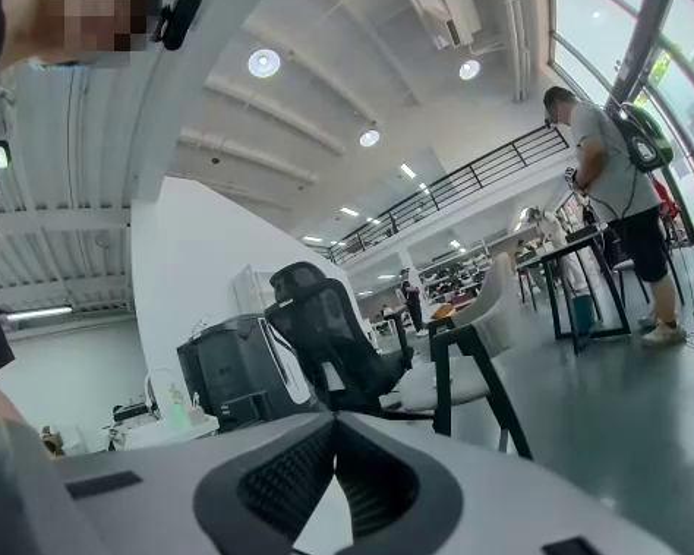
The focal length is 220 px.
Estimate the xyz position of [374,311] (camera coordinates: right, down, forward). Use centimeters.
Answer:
(79.8, 98.0, 641.2)

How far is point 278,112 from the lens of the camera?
446.8 cm

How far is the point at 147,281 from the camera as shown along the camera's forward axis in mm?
1455

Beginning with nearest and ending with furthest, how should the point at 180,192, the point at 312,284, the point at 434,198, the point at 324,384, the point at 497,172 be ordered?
the point at 312,284, the point at 324,384, the point at 180,192, the point at 497,172, the point at 434,198

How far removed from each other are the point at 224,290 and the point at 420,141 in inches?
234.26

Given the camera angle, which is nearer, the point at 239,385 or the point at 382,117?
the point at 239,385

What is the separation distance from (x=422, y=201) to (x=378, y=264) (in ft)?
6.909

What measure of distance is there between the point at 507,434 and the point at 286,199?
772.1 centimetres

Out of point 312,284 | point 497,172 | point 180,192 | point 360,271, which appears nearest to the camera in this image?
point 312,284

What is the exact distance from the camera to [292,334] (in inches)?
41.76

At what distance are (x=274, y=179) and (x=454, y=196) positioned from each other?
4.980m

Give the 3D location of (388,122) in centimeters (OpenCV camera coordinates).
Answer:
(115.0, -432.2, 556.5)

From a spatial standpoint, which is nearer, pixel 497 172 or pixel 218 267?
pixel 218 267

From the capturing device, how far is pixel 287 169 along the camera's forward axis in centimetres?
597.3

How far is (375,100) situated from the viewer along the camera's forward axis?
15.829ft

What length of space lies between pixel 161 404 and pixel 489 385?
6.580 ft

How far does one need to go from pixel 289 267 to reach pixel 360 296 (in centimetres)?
570.4

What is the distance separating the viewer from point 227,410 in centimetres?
126.3

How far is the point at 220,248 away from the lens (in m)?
2.894

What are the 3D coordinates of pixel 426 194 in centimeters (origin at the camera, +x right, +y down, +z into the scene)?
(217.3, -231.7, 582.2)

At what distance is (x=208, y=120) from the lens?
402.9cm

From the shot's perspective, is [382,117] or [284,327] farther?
[382,117]

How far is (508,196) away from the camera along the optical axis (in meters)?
4.215
